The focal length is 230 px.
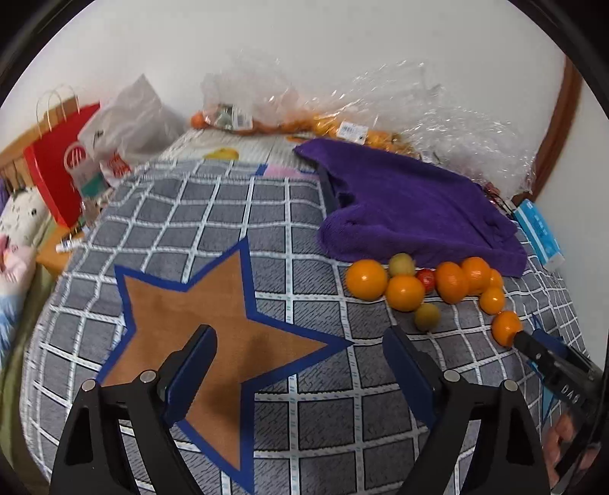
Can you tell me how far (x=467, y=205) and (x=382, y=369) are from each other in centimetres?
36.4

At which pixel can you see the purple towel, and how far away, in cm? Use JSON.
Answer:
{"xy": [411, 205], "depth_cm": 29.3}

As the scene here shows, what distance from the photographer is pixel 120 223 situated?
193 mm

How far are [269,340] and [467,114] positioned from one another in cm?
49.9

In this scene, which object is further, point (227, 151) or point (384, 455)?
point (227, 151)

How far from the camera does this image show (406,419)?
0.414 ft

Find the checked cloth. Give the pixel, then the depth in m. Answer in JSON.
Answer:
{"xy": [266, 198], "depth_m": 0.252}

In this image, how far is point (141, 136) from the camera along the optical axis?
0.34 meters

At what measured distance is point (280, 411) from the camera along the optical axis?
0.12 m

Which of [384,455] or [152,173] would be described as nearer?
[384,455]

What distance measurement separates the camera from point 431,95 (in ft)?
1.16

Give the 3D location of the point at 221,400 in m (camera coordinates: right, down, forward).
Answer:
(-0.049, 0.084, 0.122)

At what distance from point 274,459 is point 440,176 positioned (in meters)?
0.47

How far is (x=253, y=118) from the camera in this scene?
0.33 metres

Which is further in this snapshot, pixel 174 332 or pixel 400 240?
pixel 400 240

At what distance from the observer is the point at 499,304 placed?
0.19 meters

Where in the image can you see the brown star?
(213, 324)

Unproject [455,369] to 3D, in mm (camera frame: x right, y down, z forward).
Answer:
(131, 89, 153)

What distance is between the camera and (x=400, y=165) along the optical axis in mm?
342

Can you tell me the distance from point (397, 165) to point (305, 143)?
0.526 feet
